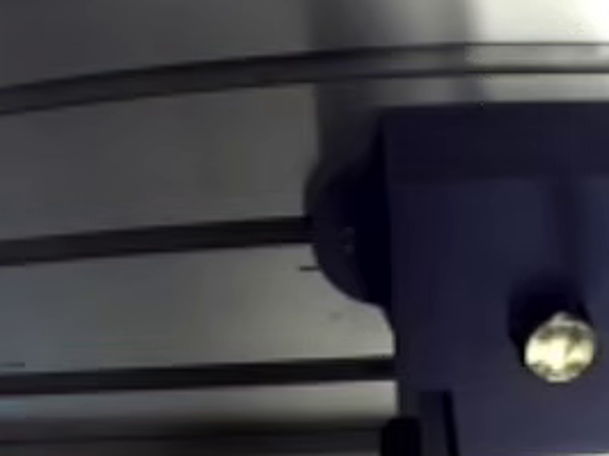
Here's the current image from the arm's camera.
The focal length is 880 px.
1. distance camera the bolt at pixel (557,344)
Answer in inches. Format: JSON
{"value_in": 7.8}
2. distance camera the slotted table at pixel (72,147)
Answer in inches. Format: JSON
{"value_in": 9.8}
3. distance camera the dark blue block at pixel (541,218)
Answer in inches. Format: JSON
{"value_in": 7.5}
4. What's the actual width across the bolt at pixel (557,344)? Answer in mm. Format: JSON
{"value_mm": 16}
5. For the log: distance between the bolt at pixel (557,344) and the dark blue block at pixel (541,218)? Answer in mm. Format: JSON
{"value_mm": 29}
